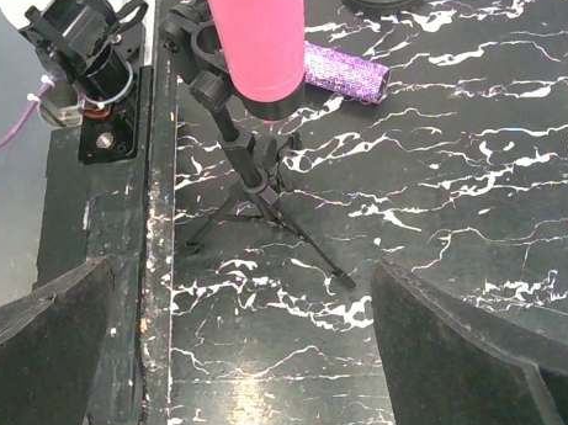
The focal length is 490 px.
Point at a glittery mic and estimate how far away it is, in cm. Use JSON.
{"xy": [340, 73], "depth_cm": 47.5}
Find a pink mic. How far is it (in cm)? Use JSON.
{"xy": [259, 8], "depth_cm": 14.9}
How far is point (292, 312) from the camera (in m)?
0.43
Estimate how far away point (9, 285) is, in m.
0.51
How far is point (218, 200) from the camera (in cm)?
49.1
